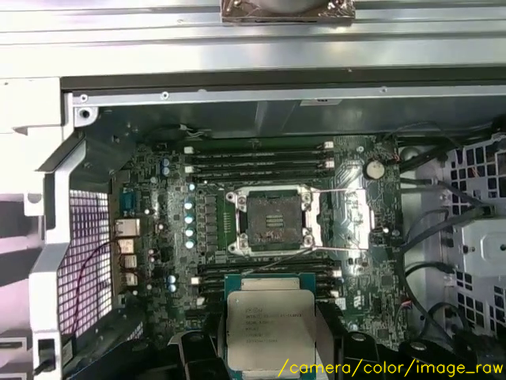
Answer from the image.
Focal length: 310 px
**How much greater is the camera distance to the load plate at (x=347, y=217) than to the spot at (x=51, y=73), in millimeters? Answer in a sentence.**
It's 151 millimetres deeper.

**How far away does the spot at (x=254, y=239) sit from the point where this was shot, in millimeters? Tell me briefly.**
Roughly 340 millimetres.

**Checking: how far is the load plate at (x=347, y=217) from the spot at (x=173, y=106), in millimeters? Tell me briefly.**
About 216 millimetres.

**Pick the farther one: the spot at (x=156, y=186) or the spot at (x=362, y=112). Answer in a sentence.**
The more distant is the spot at (x=156, y=186).

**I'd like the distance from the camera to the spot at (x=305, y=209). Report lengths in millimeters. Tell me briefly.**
About 341 millimetres from the camera.

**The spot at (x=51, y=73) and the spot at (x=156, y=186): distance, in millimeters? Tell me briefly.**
About 165 millimetres apart.

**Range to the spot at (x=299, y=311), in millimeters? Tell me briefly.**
Looks like 153 millimetres.

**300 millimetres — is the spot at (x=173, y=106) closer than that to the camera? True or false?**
true

